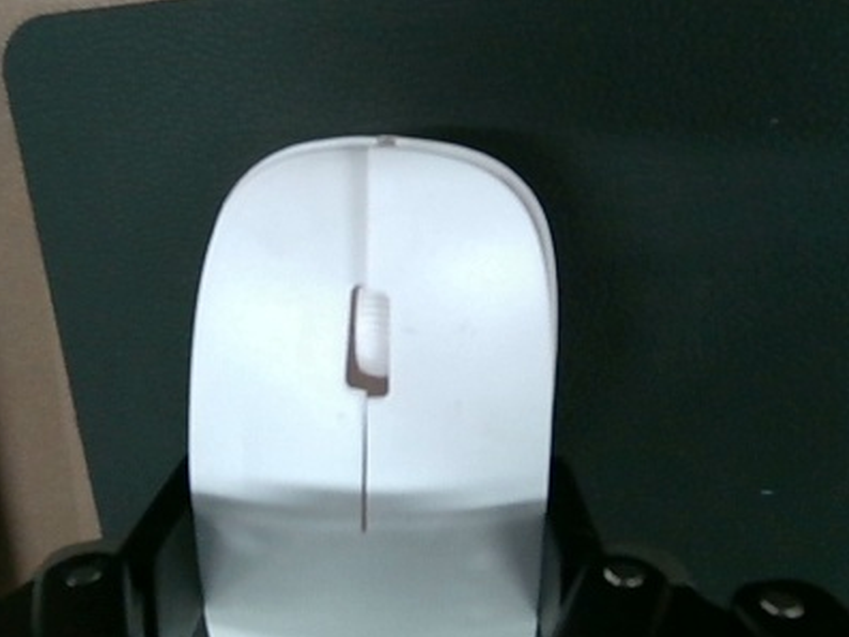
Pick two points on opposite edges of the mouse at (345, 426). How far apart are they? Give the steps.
Actual size: about 5.4 cm
Endpoints: (189, 426), (550, 426)
Apparent size = 550 - 189 = 361 px
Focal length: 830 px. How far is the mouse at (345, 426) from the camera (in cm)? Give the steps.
Depth = focal length * actual size / apparent size = 830 * 5.4 / 361 = 12.4 cm
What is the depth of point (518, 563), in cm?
12.8
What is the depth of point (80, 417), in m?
0.18
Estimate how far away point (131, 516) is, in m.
0.18
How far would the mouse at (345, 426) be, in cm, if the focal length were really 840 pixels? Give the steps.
Depth = focal length * actual size / apparent size = 840 * 5.4 / 361 = 12.6 cm
